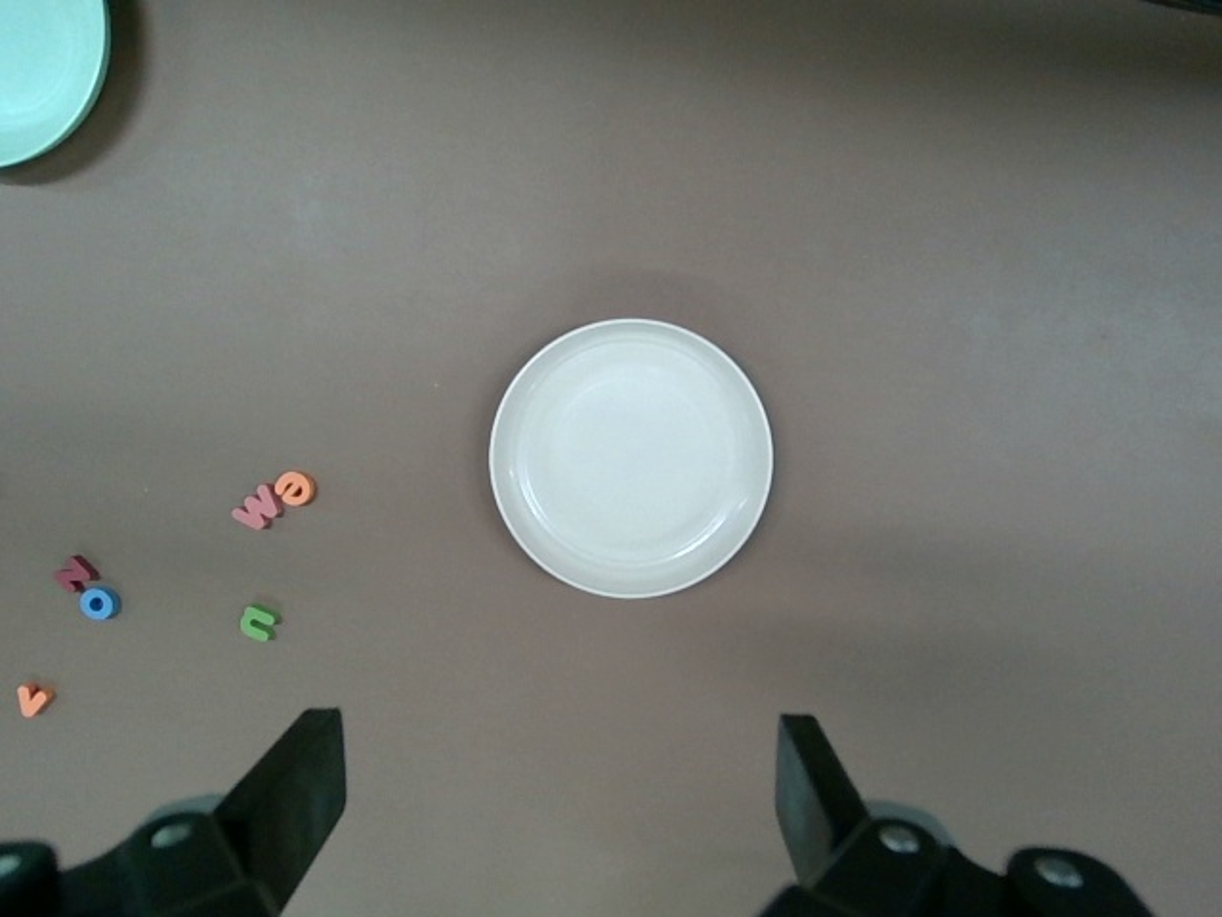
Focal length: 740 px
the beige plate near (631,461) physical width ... 19.9 centimeters
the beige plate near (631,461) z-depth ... 53.9 centimeters
